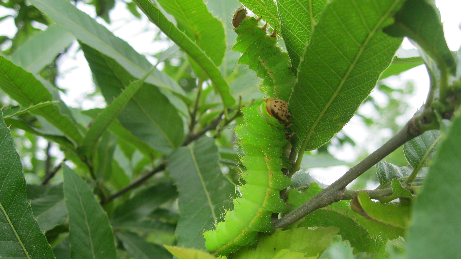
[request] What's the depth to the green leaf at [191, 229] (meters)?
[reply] 0.216 meters
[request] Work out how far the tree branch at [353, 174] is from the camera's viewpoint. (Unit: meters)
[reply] 0.154 meters
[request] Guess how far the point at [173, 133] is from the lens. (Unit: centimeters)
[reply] 28.7 centimeters
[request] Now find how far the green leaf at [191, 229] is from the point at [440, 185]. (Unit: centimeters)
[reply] 13.9 centimeters
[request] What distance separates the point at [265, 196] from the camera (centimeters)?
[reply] 17.8 centimeters
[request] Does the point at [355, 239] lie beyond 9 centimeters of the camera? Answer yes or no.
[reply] yes
